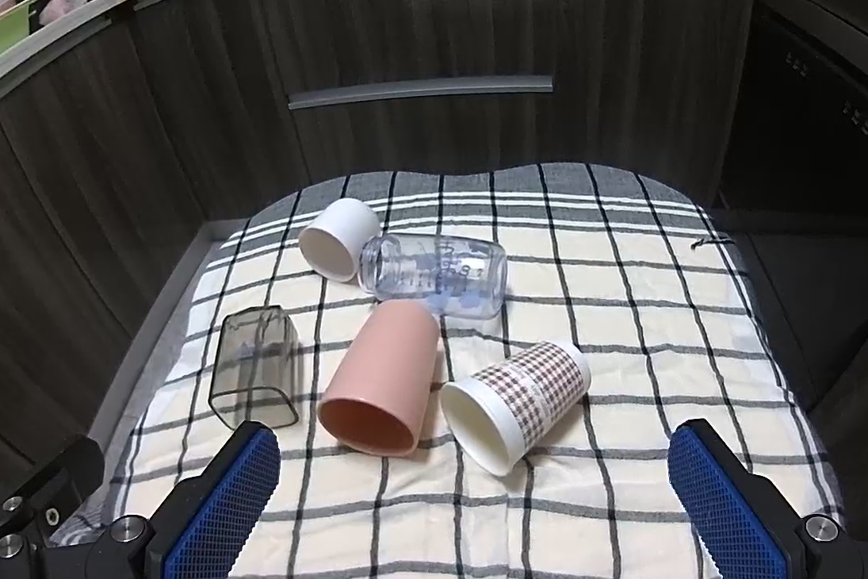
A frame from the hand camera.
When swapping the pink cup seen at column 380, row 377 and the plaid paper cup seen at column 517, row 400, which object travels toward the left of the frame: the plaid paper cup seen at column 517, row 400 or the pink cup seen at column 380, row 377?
the plaid paper cup
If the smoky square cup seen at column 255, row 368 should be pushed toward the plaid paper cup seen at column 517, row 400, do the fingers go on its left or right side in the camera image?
left
